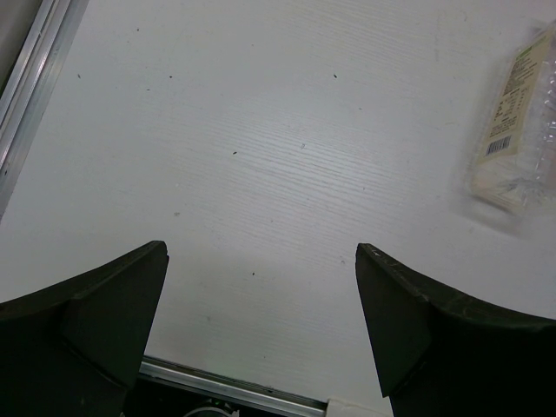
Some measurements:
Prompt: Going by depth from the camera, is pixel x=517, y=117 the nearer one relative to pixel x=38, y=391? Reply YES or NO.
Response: NO.

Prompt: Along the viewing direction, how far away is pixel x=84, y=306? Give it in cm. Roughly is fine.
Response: 9

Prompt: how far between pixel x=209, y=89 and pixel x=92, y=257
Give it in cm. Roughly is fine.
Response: 20

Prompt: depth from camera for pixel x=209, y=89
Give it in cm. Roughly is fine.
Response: 34

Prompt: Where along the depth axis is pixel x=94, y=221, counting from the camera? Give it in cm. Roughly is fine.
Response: 32

